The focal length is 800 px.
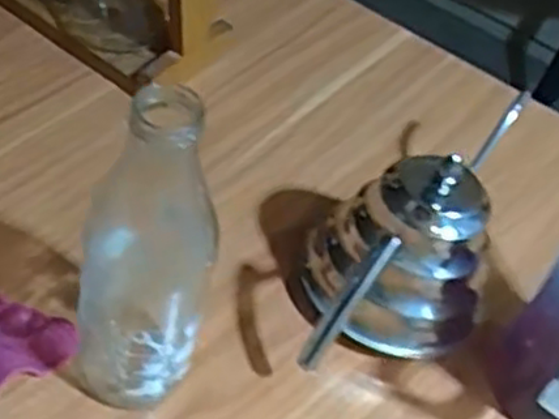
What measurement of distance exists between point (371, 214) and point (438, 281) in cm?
6.6

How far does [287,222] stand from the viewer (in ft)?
2.416

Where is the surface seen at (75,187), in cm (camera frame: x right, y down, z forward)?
(-18.6, -2.0, 71.2)

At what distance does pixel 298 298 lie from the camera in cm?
69.5

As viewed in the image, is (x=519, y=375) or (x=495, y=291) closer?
(x=519, y=375)

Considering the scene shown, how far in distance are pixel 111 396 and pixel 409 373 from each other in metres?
0.233

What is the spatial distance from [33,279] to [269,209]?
22.7cm

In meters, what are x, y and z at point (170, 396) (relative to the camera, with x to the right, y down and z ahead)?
(-0.082, 0.138, 0.597)

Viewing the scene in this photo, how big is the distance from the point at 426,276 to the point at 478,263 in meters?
0.039

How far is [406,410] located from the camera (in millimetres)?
644

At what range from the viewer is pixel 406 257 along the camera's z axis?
0.619 meters

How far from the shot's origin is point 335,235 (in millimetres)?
684

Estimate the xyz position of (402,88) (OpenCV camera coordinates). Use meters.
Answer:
(0.124, -0.130, 0.900)

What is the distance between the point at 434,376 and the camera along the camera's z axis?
0.666 metres

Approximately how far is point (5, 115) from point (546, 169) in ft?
1.741

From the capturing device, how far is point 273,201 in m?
0.755

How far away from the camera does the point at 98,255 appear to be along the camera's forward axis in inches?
21.97

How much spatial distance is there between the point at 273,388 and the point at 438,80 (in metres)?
0.433

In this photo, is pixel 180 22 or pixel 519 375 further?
pixel 180 22

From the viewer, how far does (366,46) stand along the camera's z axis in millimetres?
946
